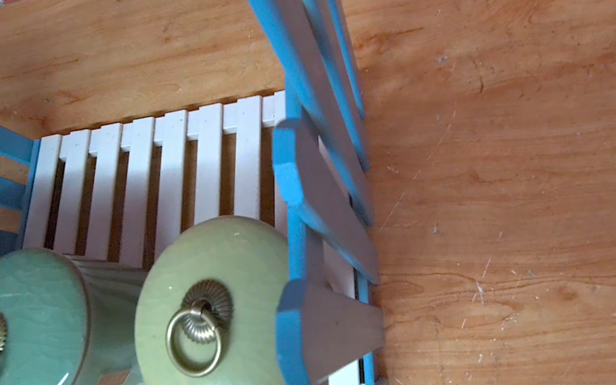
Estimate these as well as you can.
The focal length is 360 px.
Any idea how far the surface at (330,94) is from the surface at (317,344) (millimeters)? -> 83 mm
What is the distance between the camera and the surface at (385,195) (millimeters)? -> 246 mm
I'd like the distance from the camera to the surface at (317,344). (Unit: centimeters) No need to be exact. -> 8 cm
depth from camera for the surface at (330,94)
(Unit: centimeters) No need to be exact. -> 13 cm
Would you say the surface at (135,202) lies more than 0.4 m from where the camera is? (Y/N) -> N
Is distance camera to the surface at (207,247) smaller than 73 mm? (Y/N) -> N
